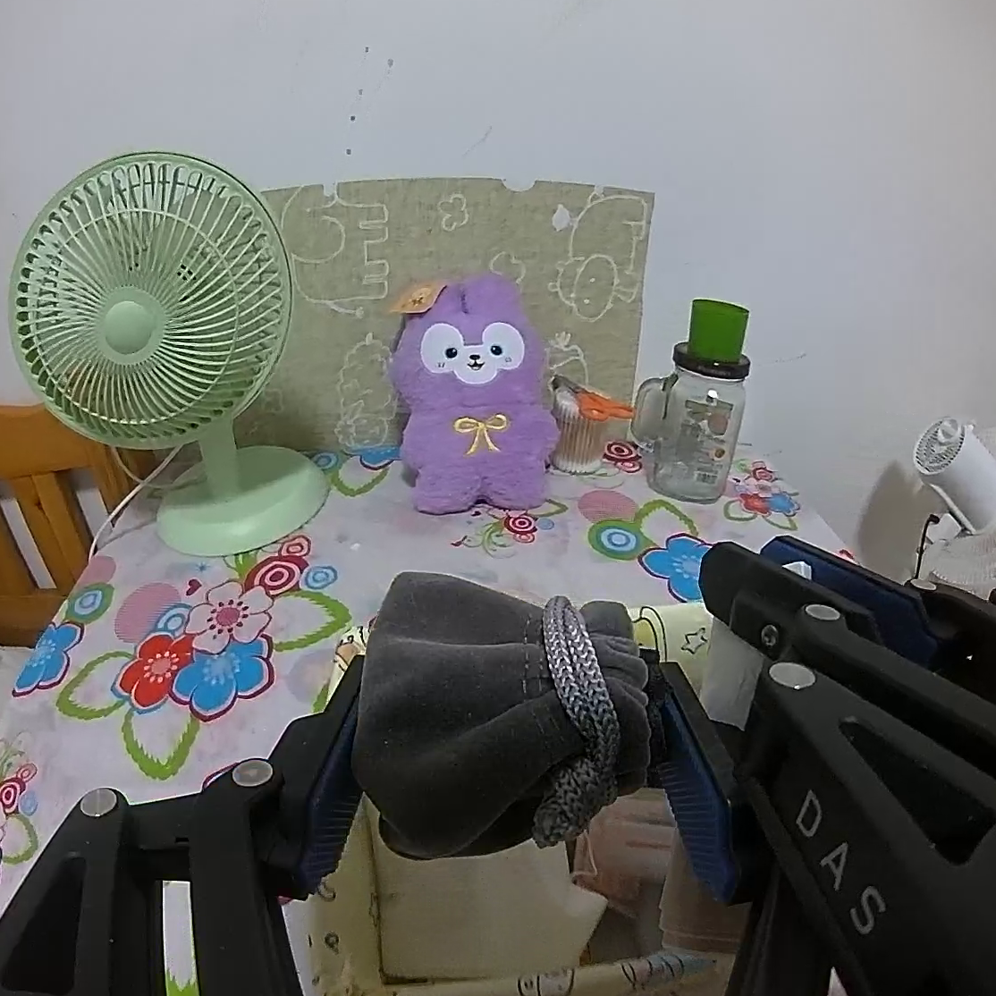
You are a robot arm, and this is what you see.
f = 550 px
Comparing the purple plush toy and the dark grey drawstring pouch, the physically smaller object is the dark grey drawstring pouch.
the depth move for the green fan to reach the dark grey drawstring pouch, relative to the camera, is closer
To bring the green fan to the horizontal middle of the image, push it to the right.
